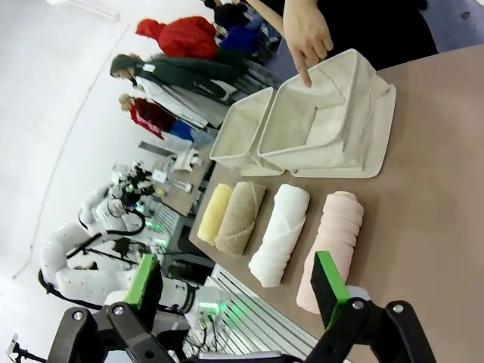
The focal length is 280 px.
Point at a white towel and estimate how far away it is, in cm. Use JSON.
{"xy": [268, 264], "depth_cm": 56.7}
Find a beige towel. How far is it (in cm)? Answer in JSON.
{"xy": [247, 194], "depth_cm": 76.1}
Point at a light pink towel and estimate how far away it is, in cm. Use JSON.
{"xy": [342, 219], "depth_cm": 43.9}
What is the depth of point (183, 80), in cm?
204.3
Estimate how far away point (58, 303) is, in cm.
315.3
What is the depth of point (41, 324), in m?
2.46
